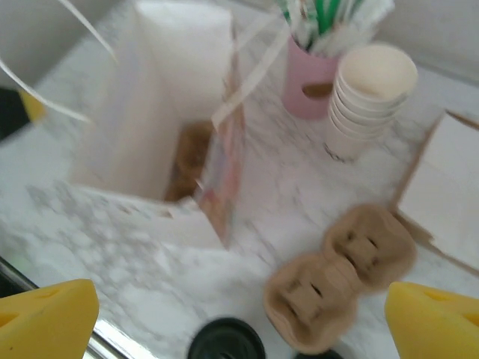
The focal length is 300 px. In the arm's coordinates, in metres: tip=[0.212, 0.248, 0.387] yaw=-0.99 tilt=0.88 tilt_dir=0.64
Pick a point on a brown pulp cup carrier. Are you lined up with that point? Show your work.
Brown pulp cup carrier: at (310, 301)
Where the gripper would land if lowered straight down: (259, 311)
Error right in the picture ≈ 0.070 m
Error up in the picture ≈ 0.012 m
Picture right, in the arm's axes = (cos(yaw), sin(yaw)) = (cos(-0.99), sin(-0.99)) = (0.549, -0.836)
Picture up, in the arm's axes = (-sin(yaw), cos(yaw)) = (0.836, 0.549)
Move = error right × picture right + error up × picture up = 0.070 × (0.549, -0.836) + 0.012 × (0.836, 0.549) = (0.048, -0.052) m
Goal = tip + move = (0.212, 0.248) + (0.048, -0.052) = (0.260, 0.196) m
Distance to move = √(0.048² + (-0.052)²) = 0.071 m
Lined up (within 0.02 m)? 0.071 ≥ 0.02, so no
